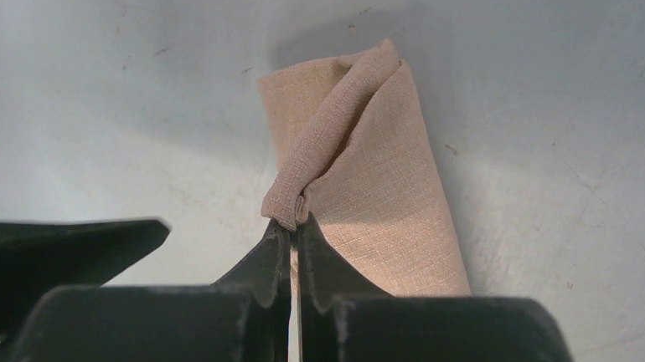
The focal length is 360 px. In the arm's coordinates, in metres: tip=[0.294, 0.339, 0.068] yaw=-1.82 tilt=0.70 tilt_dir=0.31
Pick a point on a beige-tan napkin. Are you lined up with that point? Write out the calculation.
Beige-tan napkin: at (358, 176)
Going straight down, the gripper lands at: (337, 179)
Offset right in the picture ≈ 0.020 m
Offset up in the picture ≈ 0.014 m
Picture right, in the arm's axes = (cos(yaw), sin(yaw)) = (cos(-1.82), sin(-1.82)) = (-0.247, -0.969)
Picture up, in the arm's axes = (-sin(yaw), cos(yaw)) = (0.969, -0.247)
Move = offset right × picture right + offset up × picture up = 0.020 × (-0.247, -0.969) + 0.014 × (0.969, -0.247) = (0.009, -0.023) m
New position = tip + move = (0.294, 0.339) + (0.009, -0.023) = (0.303, 0.316) m
Length of the move = √(0.009² + (-0.023)²) = 0.025 m
Lined up (within 0.02 m)? 0.025 ≥ 0.02, so no
